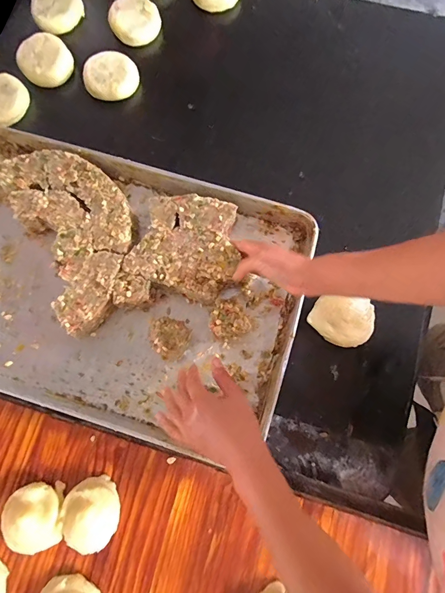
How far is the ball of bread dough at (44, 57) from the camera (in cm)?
66.2
